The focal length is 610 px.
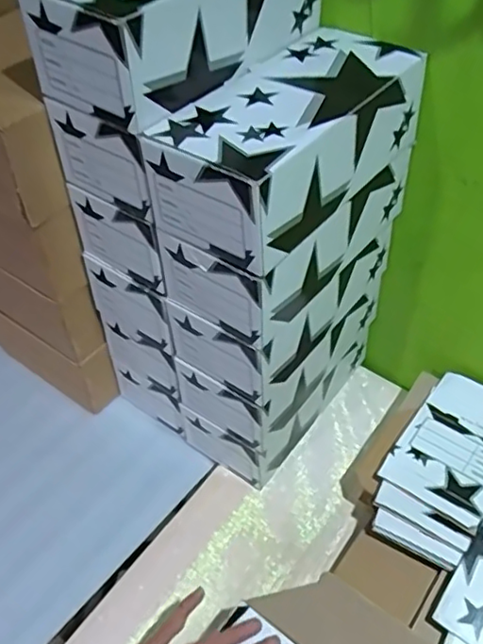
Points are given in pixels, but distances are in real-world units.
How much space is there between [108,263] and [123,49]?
26.7cm

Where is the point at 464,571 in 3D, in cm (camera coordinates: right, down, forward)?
(22.8, 25.5, 63.1)

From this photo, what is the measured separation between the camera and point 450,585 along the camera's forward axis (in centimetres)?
62.8

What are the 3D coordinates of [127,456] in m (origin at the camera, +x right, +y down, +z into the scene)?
(-0.151, 0.179, 0.822)

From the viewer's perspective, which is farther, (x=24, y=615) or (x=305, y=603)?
(x=24, y=615)

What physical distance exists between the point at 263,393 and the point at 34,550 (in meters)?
0.354

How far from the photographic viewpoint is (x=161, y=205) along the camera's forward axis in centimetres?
52.2

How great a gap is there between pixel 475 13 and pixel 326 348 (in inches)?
14.99

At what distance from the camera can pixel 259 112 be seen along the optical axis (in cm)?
49.7

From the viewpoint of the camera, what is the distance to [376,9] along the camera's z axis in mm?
572

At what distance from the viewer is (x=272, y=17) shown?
55.1 centimetres

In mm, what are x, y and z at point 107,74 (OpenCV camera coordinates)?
(-102, -189, 458)

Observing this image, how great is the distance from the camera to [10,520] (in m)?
0.783

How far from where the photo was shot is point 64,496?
0.792 m

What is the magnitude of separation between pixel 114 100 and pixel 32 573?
547 millimetres

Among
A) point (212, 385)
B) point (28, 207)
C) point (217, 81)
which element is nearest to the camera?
point (217, 81)

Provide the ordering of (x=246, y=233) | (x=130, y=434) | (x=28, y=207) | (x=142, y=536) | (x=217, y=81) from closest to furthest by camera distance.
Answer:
1. (x=246, y=233)
2. (x=217, y=81)
3. (x=28, y=207)
4. (x=142, y=536)
5. (x=130, y=434)

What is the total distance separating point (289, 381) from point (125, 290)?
204 millimetres

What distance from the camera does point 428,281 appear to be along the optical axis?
75.3 cm

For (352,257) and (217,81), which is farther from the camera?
(352,257)

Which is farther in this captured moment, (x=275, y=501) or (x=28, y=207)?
(x=275, y=501)

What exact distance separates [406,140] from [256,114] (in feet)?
0.635

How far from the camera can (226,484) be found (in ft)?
2.618
